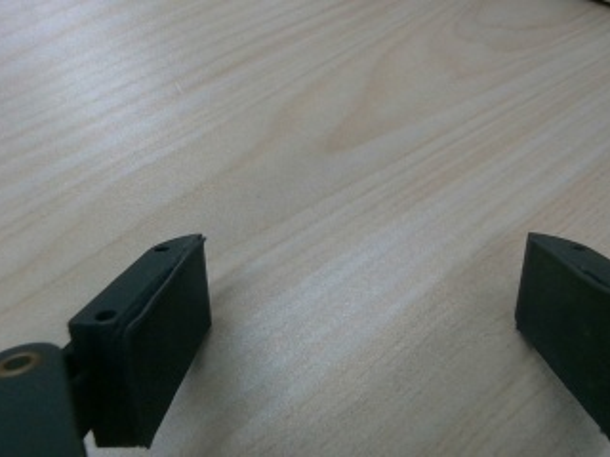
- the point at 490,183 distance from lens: 12 centimeters.
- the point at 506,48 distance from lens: 15 centimeters.
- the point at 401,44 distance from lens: 16 centimeters.
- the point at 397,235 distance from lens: 12 centimeters.
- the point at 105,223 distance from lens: 12 centimeters.
